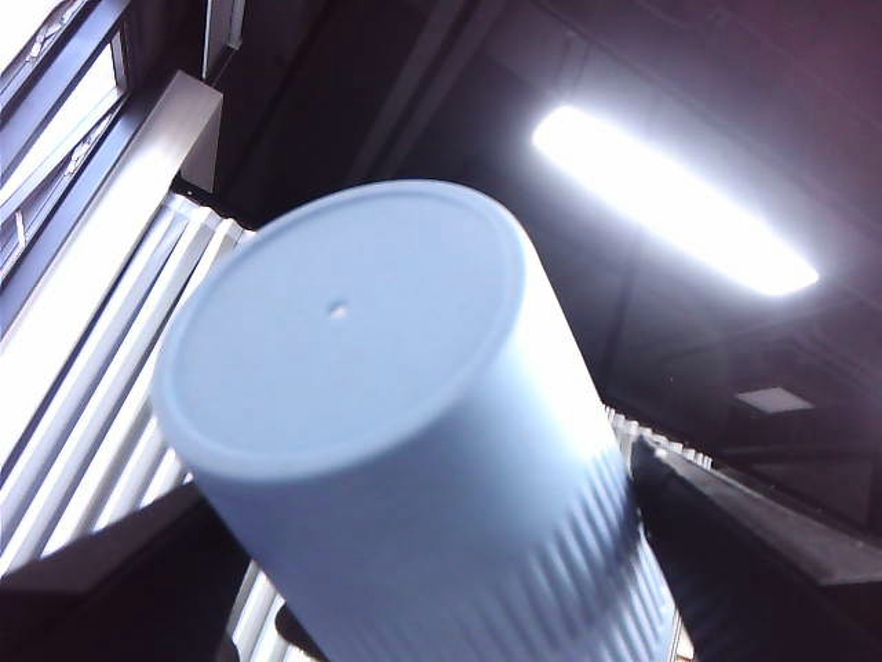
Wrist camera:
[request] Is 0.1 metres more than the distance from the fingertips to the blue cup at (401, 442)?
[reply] Yes.
